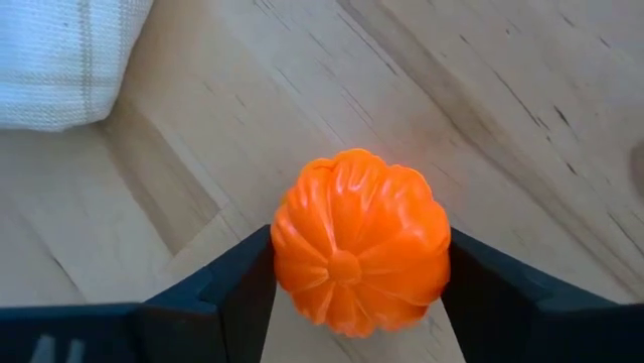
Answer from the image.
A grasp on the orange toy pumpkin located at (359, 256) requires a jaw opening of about 2 inches.
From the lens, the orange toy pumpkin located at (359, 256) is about 3 inches away.
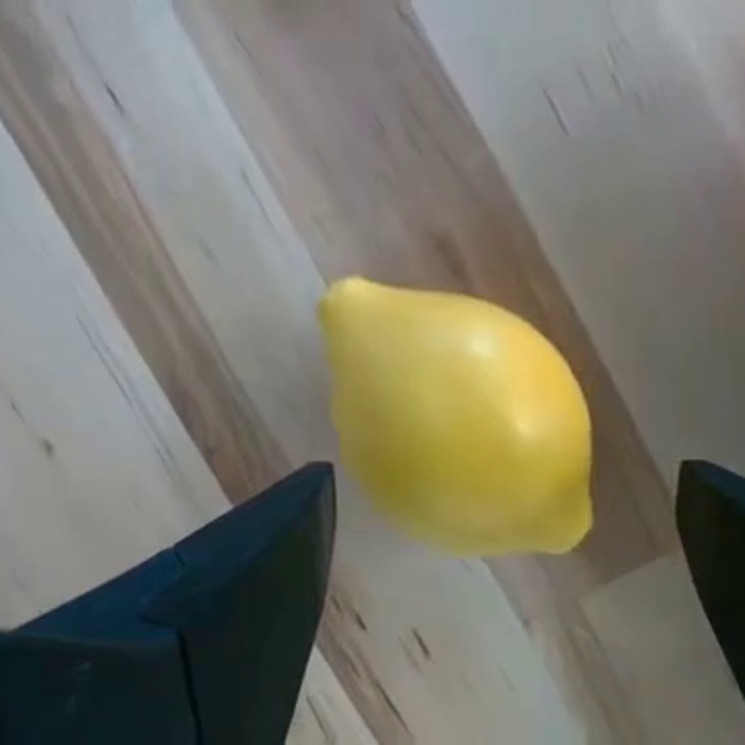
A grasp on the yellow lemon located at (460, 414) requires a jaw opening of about 2 inches.
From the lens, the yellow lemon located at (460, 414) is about 4 inches away.
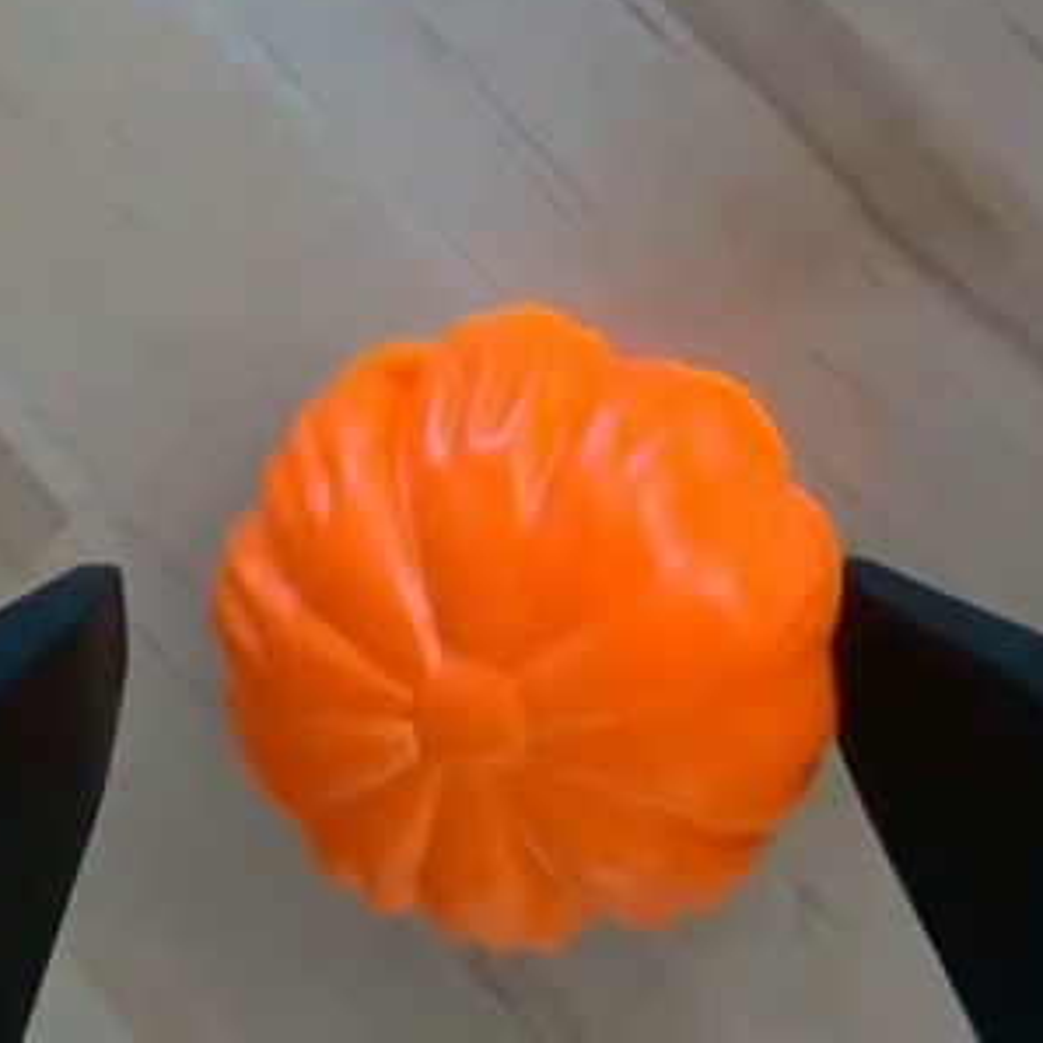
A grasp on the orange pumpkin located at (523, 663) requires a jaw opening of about 2 inches.
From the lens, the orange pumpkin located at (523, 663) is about 3 inches away.
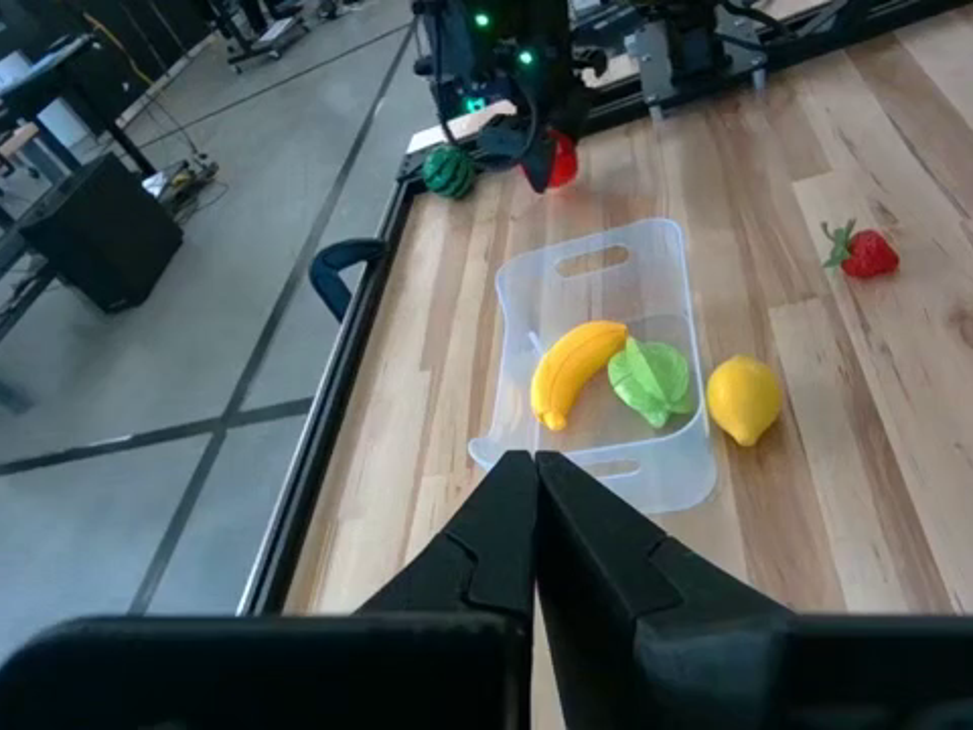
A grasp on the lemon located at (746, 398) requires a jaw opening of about 2 inches.
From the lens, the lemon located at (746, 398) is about 15 inches away.
